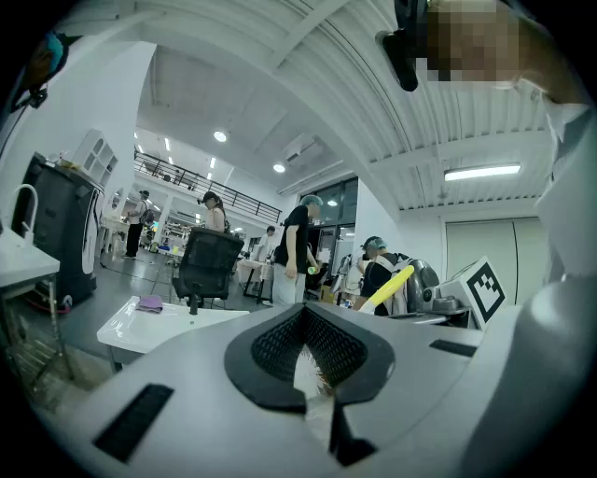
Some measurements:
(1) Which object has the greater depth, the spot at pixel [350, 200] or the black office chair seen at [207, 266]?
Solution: spot at pixel [350, 200]
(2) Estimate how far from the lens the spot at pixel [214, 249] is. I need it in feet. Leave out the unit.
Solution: 3.5
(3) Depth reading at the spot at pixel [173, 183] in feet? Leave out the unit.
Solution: 13.3
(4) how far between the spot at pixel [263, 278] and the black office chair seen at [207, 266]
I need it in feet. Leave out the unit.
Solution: 4.3
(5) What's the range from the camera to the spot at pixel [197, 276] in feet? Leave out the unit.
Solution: 3.3
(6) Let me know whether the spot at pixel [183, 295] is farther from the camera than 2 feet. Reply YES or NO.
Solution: YES
